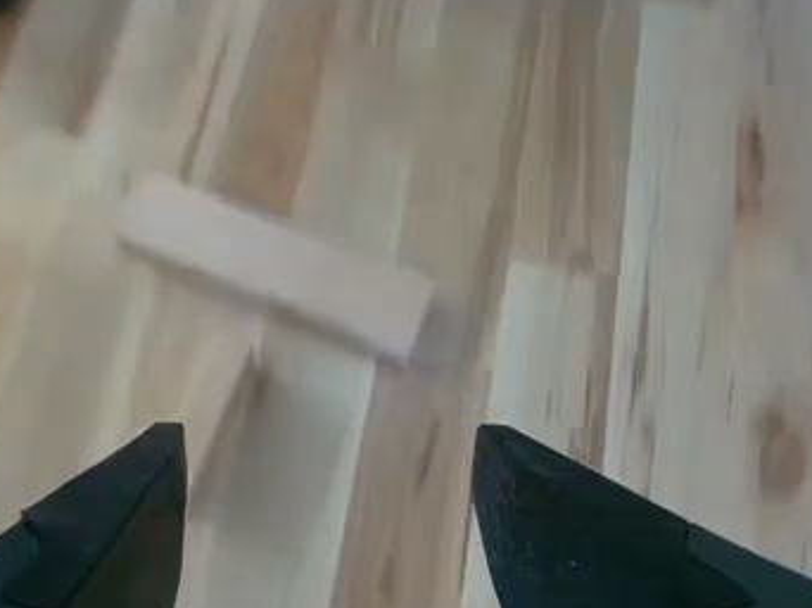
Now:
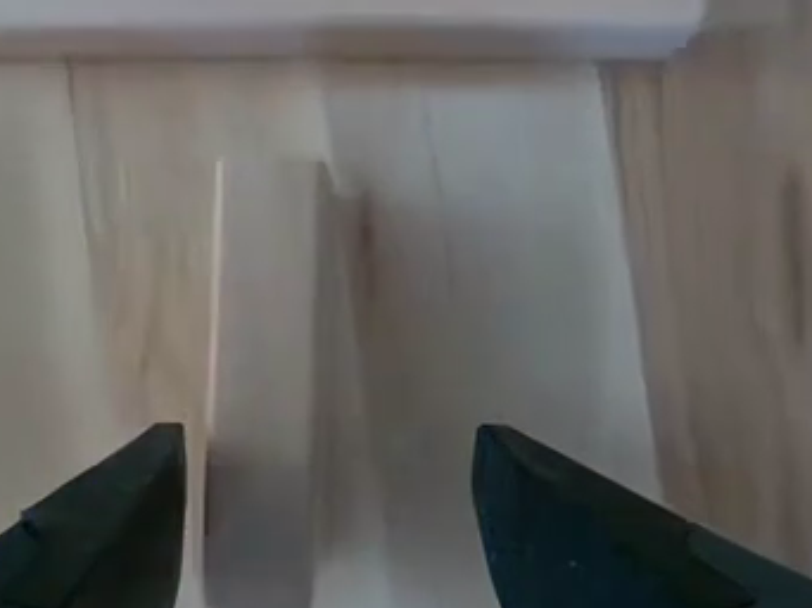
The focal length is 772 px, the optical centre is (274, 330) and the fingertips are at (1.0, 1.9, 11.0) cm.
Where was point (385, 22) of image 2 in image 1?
[298, 308]
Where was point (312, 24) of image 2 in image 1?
[268, 291]
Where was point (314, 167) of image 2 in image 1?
[248, 349]
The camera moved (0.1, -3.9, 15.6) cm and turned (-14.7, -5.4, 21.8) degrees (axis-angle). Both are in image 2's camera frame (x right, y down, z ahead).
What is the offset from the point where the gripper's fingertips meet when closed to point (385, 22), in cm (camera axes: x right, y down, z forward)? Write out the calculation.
In image 1: (298, 308)
Lens distortion: small
With the camera's turn undone = (298, 308) rotated by (14.7, 5.4, -21.8) degrees = (323, 86)
Shift in y = 86 - 22 = 64 px
Pixels from centre = 86 - 330 = -244 px
Depth = (focal length · move down - pixels from centre · move ahead) / shift = (772 · (-3.9) - (-244) · 15.6) / 64 = (-3010.8 - (-3806.4)) / 64 = 795.6 / 64 = 12.4 cm
Right of the camera = (x - centre x) · depth / focal length = (385 - 274) · 12.4 / 772 = 1.8 cm
Down from the camera = (y - centre y) · depth / focal length = (22 - 330) · 12.4 / 772 = -4.9 cm
From the fingertips = (right, down, depth) - fingertips = (1.8, -4.9, 12.4) - (1.0, 1.9, 11.0) = (0.8, -6.8, 1.4) cm
Between the fingers? no
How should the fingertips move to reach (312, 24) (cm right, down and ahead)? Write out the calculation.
In image 1: (268, 291)
Lens distortion: too large to triangulate
Depth ≈ 11.9 cm
Right of the camera = (x - centre x) · depth / focal length = (312 - 274) · 11.9 / 772 = 0.6 cm
Down from the camera = (y - centre y) · depth / focal length = (24 - 330) · 11.9 / 772 = -4.7 cm
From the fingertips = (right, down, depth) - fingertips = (0.6, -4.7, 11.9) - (1.0, 1.9, 11.0) = (-0.4, -6.6, 0.9) cm
Between the fingers? no
